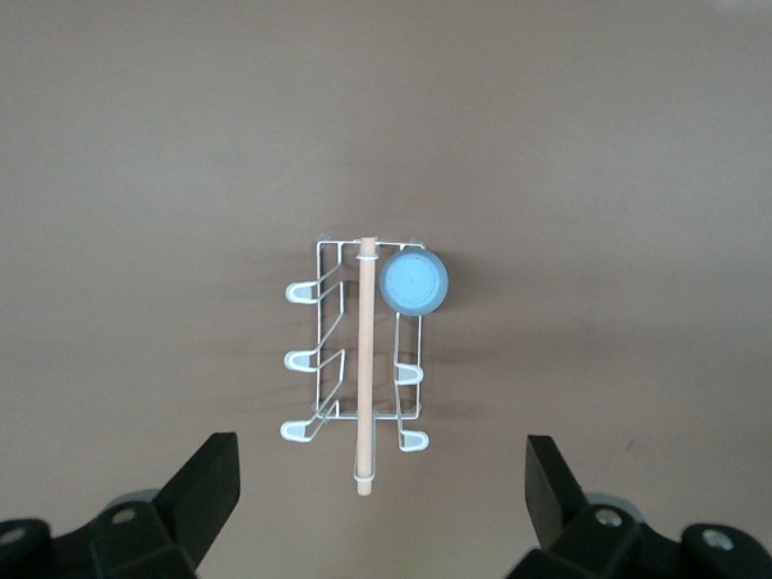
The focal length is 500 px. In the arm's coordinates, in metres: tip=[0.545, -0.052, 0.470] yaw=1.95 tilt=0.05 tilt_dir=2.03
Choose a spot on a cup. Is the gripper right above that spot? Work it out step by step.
Cup: pixel (416, 283)
Spot straight below the gripper: (385, 296)
Error right in the picture ≈ 0.030 m
Error up in the picture ≈ 0.031 m
Picture right, in the arm's axes = (cos(yaw), sin(yaw)) = (cos(1.95), sin(1.95)) = (-0.370, 0.929)
Picture up, in the arm's axes = (-sin(yaw), cos(yaw)) = (-0.929, -0.370)
Move = error right × picture right + error up × picture up = 0.030 × (-0.370, 0.929) + 0.031 × (-0.929, -0.370) = (-0.040, 0.016) m
Target = tip + move = (0.545, -0.052) + (-0.040, 0.016) = (0.505, -0.036) m
Distance to move = √((-0.040)² + 0.016²) = 0.043 m
Lined up (within 0.02 m)? 0.043 ≥ 0.02, so no
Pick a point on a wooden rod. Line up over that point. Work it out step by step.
Wooden rod: pixel (364, 362)
Spot straight below the gripper: (385, 296)
Error right in the picture ≈ -0.020 m
Error up in the picture ≈ -0.040 m
Picture right, in the arm's axes = (cos(yaw), sin(yaw)) = (cos(1.95), sin(1.95)) = (-0.370, 0.929)
Picture up, in the arm's axes = (-sin(yaw), cos(yaw)) = (-0.929, -0.370)
Move = error right × picture right + error up × picture up = -0.020 × (-0.370, 0.929) + (-0.040) × (-0.929, -0.370) = (0.045, -0.004) m
Target = tip + move = (0.545, -0.052) + (0.045, -0.004) = (0.590, -0.056) m
Distance to move = √(0.045² + (-0.004)²) = 0.045 m
Lined up before moving (within 0.02 m)? 0.045 ≥ 0.02, so no
